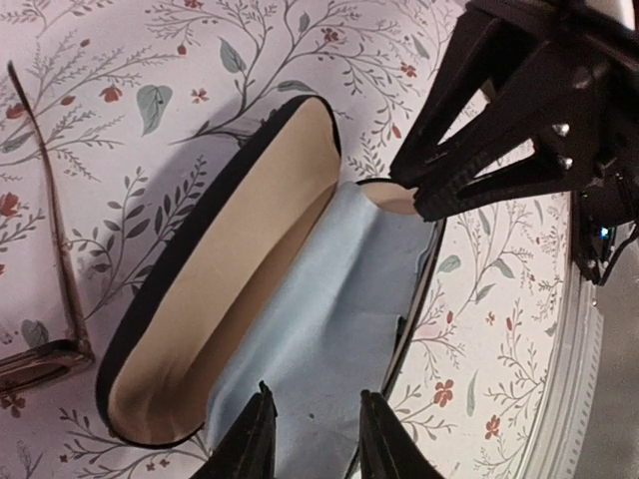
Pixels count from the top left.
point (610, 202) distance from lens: 0.31 m
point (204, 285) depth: 0.11 m
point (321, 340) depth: 0.14 m
